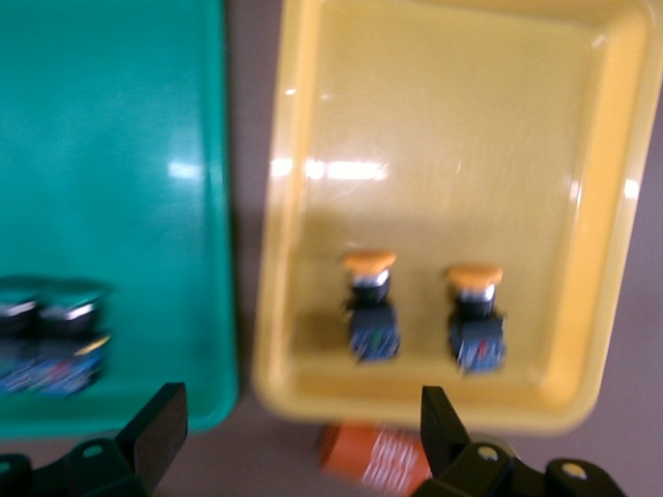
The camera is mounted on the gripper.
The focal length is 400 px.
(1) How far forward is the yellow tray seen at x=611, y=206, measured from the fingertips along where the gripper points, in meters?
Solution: 0.14 m
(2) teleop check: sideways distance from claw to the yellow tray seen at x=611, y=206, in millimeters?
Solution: 222 mm to the right
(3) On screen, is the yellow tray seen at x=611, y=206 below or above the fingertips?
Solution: above
